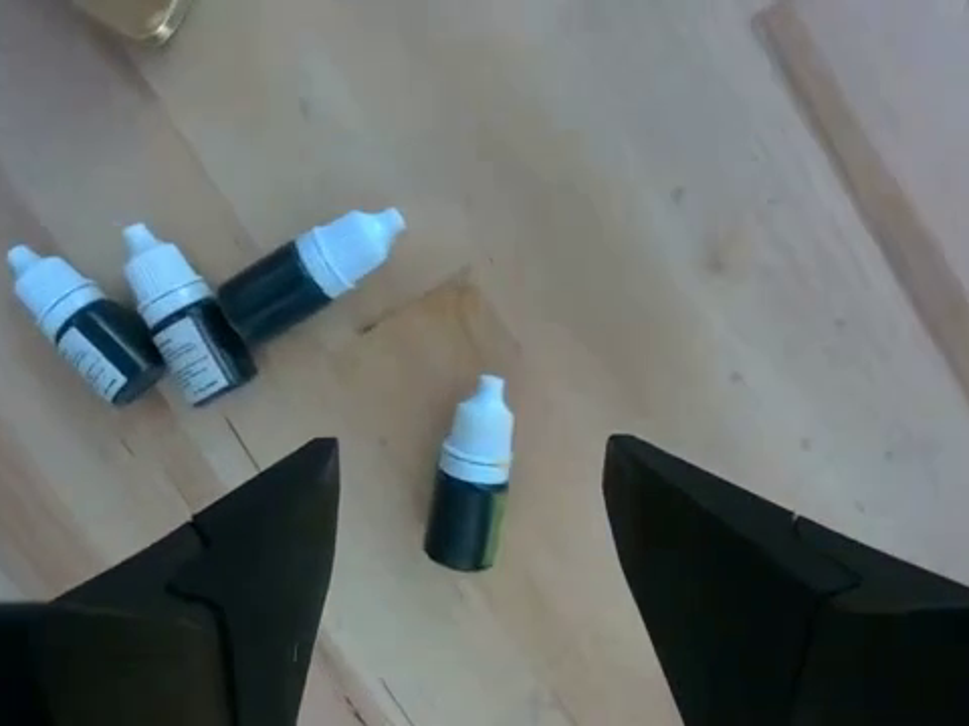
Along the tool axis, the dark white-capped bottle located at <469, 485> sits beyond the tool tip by 1.8in.
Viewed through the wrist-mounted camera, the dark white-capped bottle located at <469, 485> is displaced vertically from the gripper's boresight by 1.2in down.
